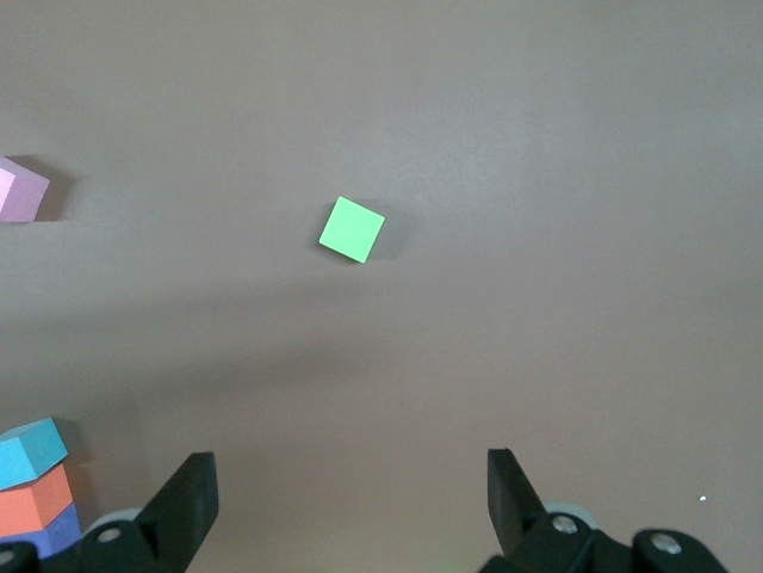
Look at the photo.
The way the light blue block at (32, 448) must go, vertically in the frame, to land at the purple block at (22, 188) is up.
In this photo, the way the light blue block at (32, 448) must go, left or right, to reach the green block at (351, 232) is right.
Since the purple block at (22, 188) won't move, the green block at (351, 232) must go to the left in the image to meet it.
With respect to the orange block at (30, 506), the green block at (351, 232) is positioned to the right in the frame.
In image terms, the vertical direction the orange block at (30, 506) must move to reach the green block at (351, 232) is up.
